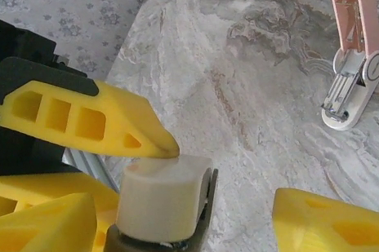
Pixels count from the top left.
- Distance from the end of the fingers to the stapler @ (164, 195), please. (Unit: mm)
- 16 millimeters
